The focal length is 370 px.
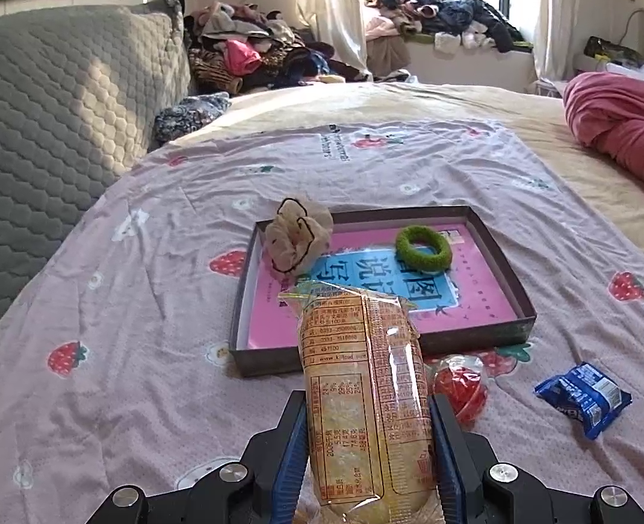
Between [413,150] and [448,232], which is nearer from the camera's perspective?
[448,232]

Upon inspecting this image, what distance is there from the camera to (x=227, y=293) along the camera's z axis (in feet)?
1.452

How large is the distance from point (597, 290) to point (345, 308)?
40.4 centimetres

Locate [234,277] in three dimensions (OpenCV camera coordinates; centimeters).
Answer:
(-11.2, 1.9, 46.5)

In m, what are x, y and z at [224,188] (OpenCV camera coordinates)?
(-0.180, -0.137, 0.660)

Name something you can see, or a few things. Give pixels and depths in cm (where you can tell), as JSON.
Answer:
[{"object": "blue snack packet", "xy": [582, 395], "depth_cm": 23.9}, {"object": "beige scrunchie", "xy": [296, 238], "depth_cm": 45.3}, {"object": "grey headboard", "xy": [17, 135]}, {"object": "green hair ring", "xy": [423, 252]}, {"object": "yellow rice-cracker packet", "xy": [360, 339], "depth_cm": 11.8}, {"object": "shallow dark box", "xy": [505, 278], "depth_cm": 39.1}]

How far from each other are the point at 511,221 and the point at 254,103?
1196 millimetres

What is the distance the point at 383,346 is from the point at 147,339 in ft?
1.160

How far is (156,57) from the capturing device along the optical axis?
118.3cm

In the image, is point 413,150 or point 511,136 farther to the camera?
point 511,136

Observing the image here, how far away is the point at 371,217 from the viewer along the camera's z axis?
0.509 metres

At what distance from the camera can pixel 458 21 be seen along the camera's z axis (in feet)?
7.461

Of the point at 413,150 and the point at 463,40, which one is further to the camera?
the point at 463,40

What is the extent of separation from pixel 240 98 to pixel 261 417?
1.541 metres

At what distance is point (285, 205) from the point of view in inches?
18.73

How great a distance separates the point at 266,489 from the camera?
0.070m

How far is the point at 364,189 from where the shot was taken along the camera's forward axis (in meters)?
0.599

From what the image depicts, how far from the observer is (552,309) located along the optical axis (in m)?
0.356
